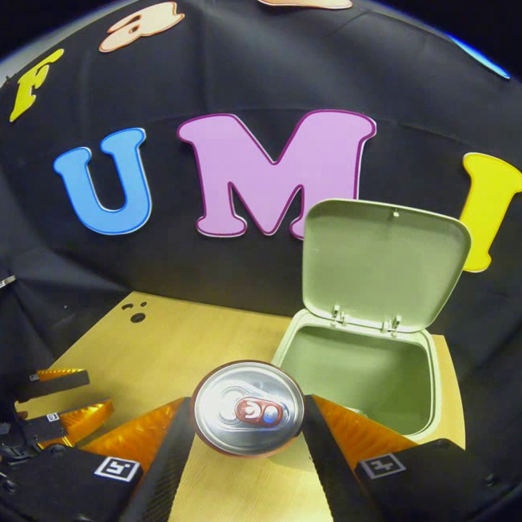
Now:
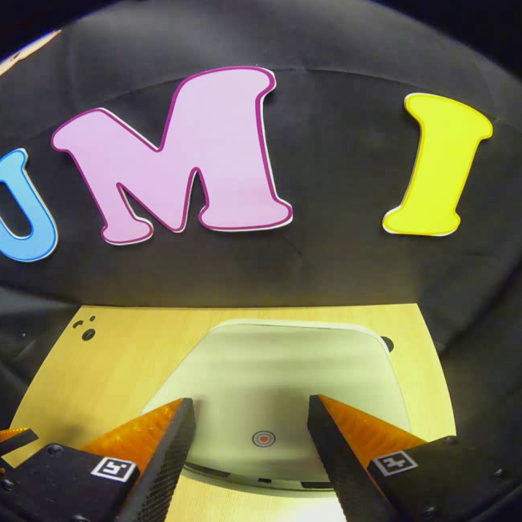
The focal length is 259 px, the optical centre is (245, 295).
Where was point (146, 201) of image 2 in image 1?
[250, 203]
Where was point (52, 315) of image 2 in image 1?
[100, 294]
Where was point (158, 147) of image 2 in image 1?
[275, 161]
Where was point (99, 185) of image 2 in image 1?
[211, 179]
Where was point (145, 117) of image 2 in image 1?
[268, 134]
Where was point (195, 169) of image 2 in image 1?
[299, 186]
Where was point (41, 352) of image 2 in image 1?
[79, 326]
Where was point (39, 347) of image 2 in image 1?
[77, 322]
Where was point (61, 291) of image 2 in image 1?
[120, 272]
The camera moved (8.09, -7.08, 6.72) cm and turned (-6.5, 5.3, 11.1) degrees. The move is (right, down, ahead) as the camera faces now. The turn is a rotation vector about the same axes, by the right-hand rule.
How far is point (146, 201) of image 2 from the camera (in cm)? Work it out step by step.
In image 1: (250, 203)
Lens distortion: too large to triangulate
Estimated depth ≈ 36.5 cm
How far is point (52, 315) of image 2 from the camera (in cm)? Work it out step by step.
In image 1: (100, 294)
Lens distortion: too large to triangulate
Estimated depth ≈ 75.7 cm
